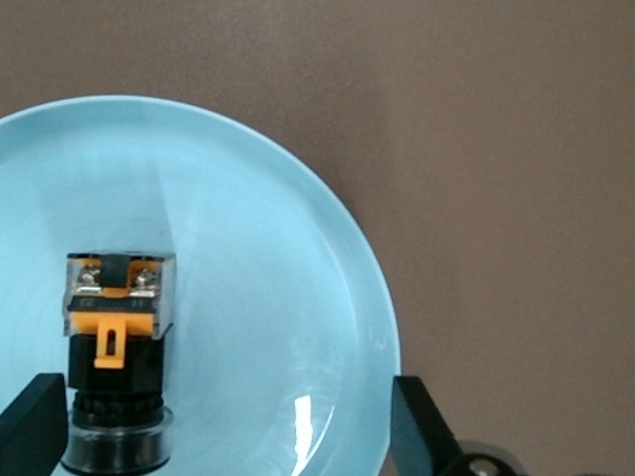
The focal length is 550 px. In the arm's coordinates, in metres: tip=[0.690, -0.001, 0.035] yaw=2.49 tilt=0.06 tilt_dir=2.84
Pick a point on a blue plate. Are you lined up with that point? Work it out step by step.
Blue plate: at (285, 351)
Spot straight below the gripper: (229, 364)
Error right in the image ~ 0.020 m
Error up in the image ~ 0.005 m
Image right, in the arm's axes = (cos(yaw), sin(yaw)) = (cos(2.49), sin(2.49)) = (-0.795, 0.606)
Image up, in the arm's axes = (-sin(yaw), cos(yaw)) = (-0.606, -0.795)
Move = error right * image right + error up * image up = 0.020 * (-0.795, 0.606) + 0.005 * (-0.606, -0.795) = (-0.019, 0.008) m
Goal = tip + move = (0.690, -0.001) + (-0.019, 0.008) = (0.671, 0.007) m
Length of the move = sqrt((-0.019)**2 + 0.008**2) = 0.021 m
Lined up (within 0.02 m)? 0.021 >= 0.02, so no
